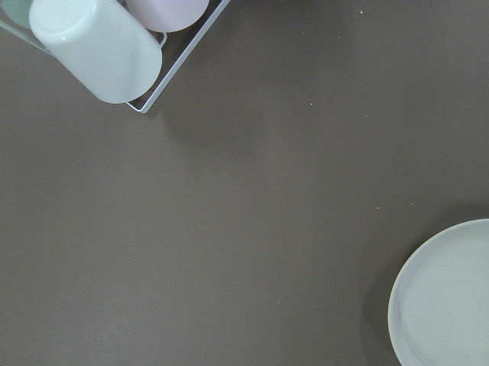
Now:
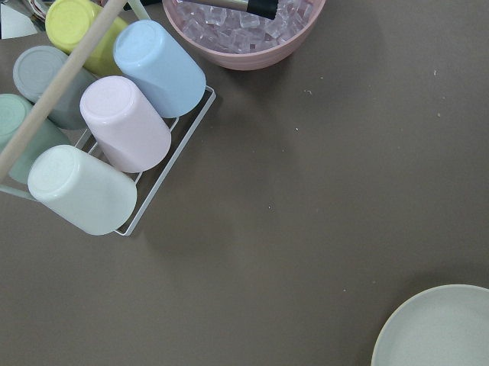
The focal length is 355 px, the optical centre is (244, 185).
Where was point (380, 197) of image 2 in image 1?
[443, 110]
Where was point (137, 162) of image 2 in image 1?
[165, 19]
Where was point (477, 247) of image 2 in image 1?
out of view
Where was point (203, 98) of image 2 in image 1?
out of view
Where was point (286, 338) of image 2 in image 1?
[305, 246]
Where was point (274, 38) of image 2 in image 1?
out of view
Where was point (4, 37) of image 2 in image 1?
out of view
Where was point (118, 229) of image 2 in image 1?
[132, 102]
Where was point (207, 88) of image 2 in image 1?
out of view
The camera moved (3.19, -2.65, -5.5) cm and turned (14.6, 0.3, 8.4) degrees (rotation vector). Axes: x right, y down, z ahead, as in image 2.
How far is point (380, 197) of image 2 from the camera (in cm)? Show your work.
Match in image 1: (443, 110)
Lens distortion: small
With the camera's turn undone = (443, 110) rotated by (-14.6, -0.3, -8.4) degrees = (428, 174)
Shift in x = 428 - 380 = 48 px
Pixels from centre = 428 - 244 = 184 px
Depth = (focal length * move right - pixels from centre * move ahead) / shift = (355 * 3.19 - 184 * (-5.5)) / 48 = (1132.45 - (-1012)) / 48 = 2144.45 / 48 = 44.7 cm
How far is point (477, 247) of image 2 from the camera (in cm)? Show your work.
Match in image 1: out of view, so can't triangulate
Depth ≈ 42.0 cm
